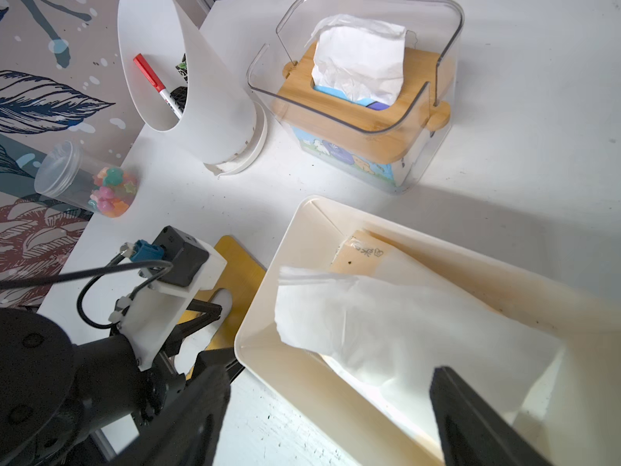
If you measured from the camera, would point (x=611, y=153) or point (x=151, y=153) be closer?
Point (x=611, y=153)
please estimate depth for point (x=139, y=391)
Give it in inches.
~8.0 inches
What's the extra depth of point (x=144, y=358) beyond point (x=463, y=438) (inches)?
~5.3 inches
